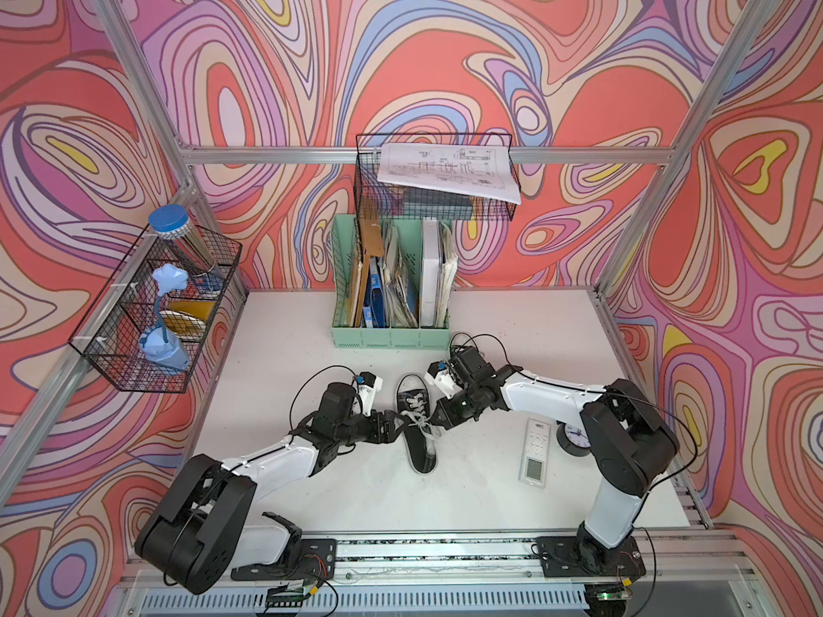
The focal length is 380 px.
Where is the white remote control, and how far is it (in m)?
(533, 460), 0.858 m
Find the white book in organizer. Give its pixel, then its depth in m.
(427, 319), 1.100 m
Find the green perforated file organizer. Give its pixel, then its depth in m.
(343, 336), 1.040 m
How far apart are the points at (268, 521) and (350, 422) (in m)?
0.21
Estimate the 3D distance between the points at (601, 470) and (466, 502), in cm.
38.5
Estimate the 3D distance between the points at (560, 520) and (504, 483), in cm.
13.4
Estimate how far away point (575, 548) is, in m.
0.75
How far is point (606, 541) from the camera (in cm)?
62.5
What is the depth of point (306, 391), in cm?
78.3
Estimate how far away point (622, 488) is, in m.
0.50
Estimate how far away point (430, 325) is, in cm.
111.7
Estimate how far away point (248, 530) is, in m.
0.54
